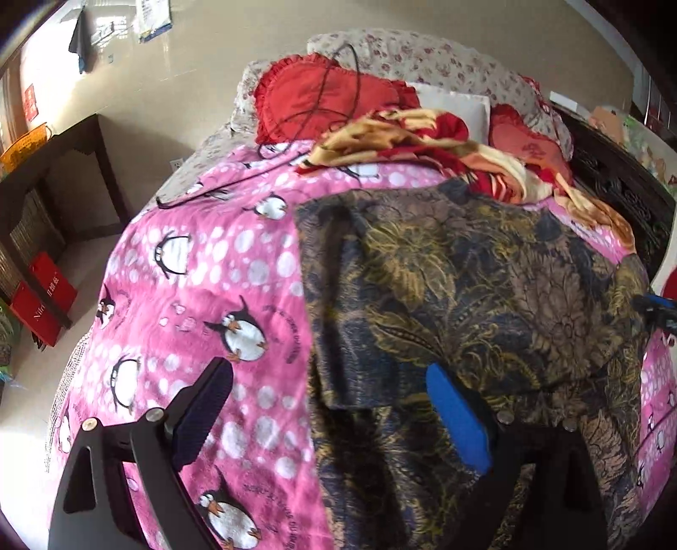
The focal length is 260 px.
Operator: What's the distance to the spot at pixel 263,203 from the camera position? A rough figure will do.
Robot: 0.25m.
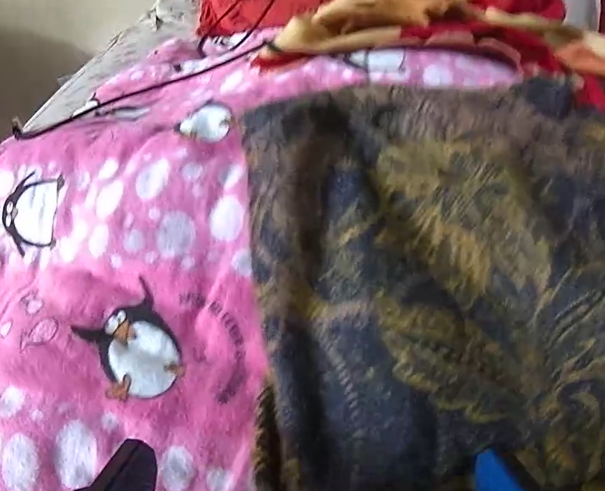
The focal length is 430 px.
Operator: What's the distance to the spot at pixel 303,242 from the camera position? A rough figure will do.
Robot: 0.16m.
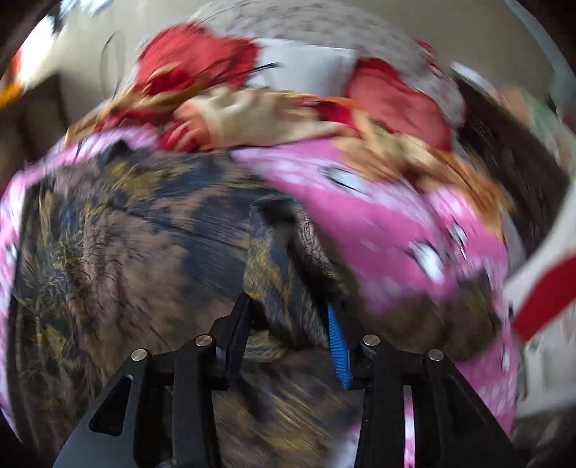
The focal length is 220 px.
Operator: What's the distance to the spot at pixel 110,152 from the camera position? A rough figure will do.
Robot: 0.19m.
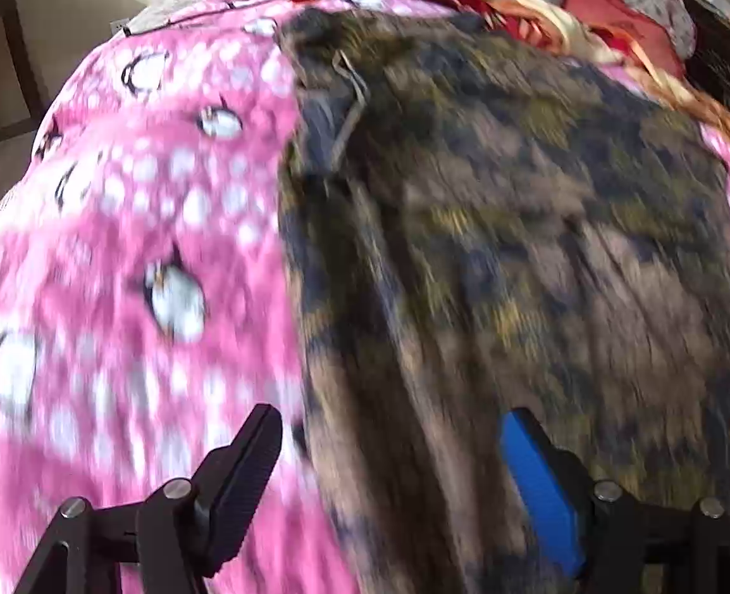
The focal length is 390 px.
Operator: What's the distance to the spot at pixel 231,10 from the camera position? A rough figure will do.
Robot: 0.40m.
